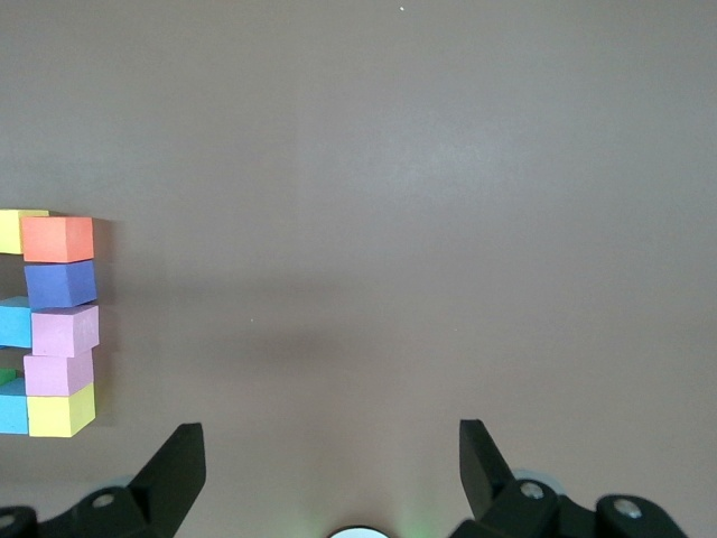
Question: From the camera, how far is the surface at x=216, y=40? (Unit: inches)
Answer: 23.9 in

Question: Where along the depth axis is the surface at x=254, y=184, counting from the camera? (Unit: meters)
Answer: 0.636 m

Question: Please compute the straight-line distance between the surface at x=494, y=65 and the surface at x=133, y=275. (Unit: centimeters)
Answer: 61.4 cm

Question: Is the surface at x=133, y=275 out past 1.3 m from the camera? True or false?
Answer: false

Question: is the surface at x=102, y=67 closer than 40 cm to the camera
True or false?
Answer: false

